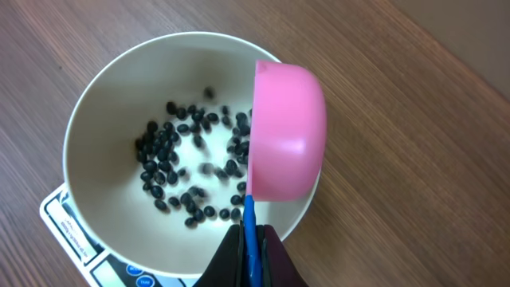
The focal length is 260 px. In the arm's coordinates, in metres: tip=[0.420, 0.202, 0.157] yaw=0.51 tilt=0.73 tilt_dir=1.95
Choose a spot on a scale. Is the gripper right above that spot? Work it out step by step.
Scale: pixel (105, 271)
Spot straight below the gripper: (233, 226)
Error right in the picture ≈ -0.109 m
Error up in the picture ≈ -0.037 m
Picture right, in the arm's axes = (cos(yaw), sin(yaw)) = (cos(0.51), sin(0.51)) = (0.873, 0.488)
Picture up, in the arm's axes = (-sin(yaw), cos(yaw)) = (-0.488, 0.873)
Move = error right · picture right + error up · picture up = -0.109 · (0.873, 0.488) + (-0.037) · (-0.488, 0.873) = (-0.077, -0.085) m
Target = tip + move = (0.420, 0.202) + (-0.077, -0.085) = (0.343, 0.117) m
Length of the move = √((-0.077)² + (-0.085)²) = 0.115 m
Lined up (within 0.02 m)? 0.115 ≥ 0.02, so no
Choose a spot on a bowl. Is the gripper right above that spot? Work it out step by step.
Bowl: pixel (181, 63)
Spot straight below the gripper: (233, 226)
Error right in the picture ≈ -0.048 m
Error up in the picture ≈ 0.127 m
Picture right, in the arm's axes = (cos(yaw), sin(yaw)) = (cos(0.51), sin(0.51)) = (0.873, 0.488)
Picture up, in the arm's axes = (-sin(yaw), cos(yaw)) = (-0.488, 0.873)
Move = error right · picture right + error up · picture up = -0.048 · (0.873, 0.488) + 0.127 · (-0.488, 0.873) = (-0.104, 0.087) m
Target = tip + move = (0.420, 0.202) + (-0.104, 0.087) = (0.316, 0.289) m
Length of the move = √((-0.104)² + 0.087²) = 0.136 m
Lined up (within 0.02 m)? 0.136 ≥ 0.02, so no
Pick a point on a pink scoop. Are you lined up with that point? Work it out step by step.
Pink scoop: pixel (288, 138)
Spot straight below the gripper: (233, 226)
Error right in the picture ≈ 0.015 m
Error up in the picture ≈ 0.040 m
Picture right, in the arm's axes = (cos(yaw), sin(yaw)) = (cos(0.51), sin(0.51)) = (0.873, 0.488)
Picture up, in the arm's axes = (-sin(yaw), cos(yaw)) = (-0.488, 0.873)
Move = error right · picture right + error up · picture up = 0.015 · (0.873, 0.488) + 0.040 · (-0.488, 0.873) = (-0.006, 0.042) m
Target = tip + move = (0.420, 0.202) + (-0.006, 0.042) = (0.414, 0.244) m
Length of the move = √((-0.006)² + 0.042²) = 0.042 m
Lined up (within 0.02 m)? 0.042 ≥ 0.02, so no
